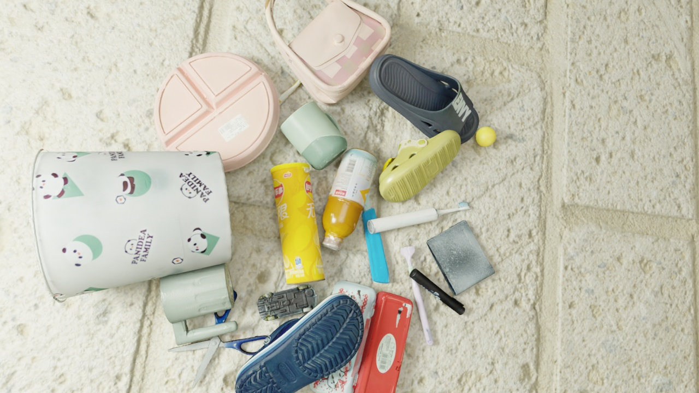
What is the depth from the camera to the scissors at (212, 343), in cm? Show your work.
Edge pixels: (192, 386), (268, 335)
Real size across the line of sight ≈ 15.8 cm
Apparent size = √((268 - 192)² + (386 - 335)²) = 92 px
Focal length ≈ 500 px
Depth = focal length × real size / apparent size = 500 × 15.8 / 92 = 85.9 cm
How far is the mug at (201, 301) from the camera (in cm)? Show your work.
Edge pixels: (164, 313), (234, 297)
Real size across the line of sight ≈ 11.9 cm
Apparent size = √((234 - 164)² + (313 - 297)²) = 72 px
Depth = focal length × real size / apparent size = 500 × 11.9 / 72 = 82.6 cm
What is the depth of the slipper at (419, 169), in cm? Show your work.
Edge pixels: (382, 197), (453, 130)
Real size across the line of sight ≈ 18.7 cm
Apparent size = √((453 - 382)² + (197 - 130)²) = 98 px
Depth = focal length × real size / apparent size = 500 × 18.7 / 98 = 95.4 cm
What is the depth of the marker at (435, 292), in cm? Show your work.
Edge pixels: (411, 271), (464, 312)
Real size across the line of sight ≈ 12.6 cm
Apparent size = √((464 - 411)² + (312 - 271)²) = 67 px
Depth = focal length × real size / apparent size = 500 × 12.6 / 67 = 94.0 cm
